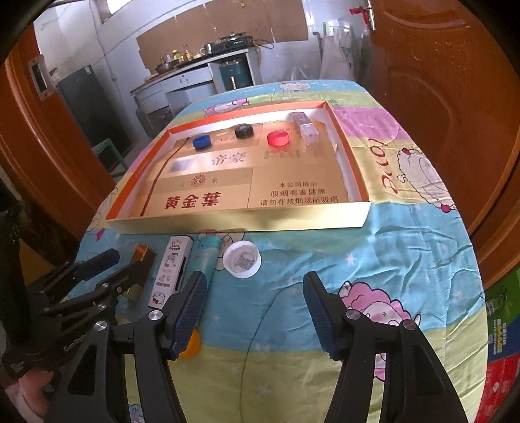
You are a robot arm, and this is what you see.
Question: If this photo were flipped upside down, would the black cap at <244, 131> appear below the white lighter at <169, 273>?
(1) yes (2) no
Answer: 1

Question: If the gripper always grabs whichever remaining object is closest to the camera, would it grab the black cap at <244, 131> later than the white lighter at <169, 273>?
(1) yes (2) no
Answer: 1

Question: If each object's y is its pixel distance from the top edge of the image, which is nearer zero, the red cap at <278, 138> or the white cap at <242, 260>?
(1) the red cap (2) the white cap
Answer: 1

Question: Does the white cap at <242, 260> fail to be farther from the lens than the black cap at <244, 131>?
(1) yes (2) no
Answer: 1

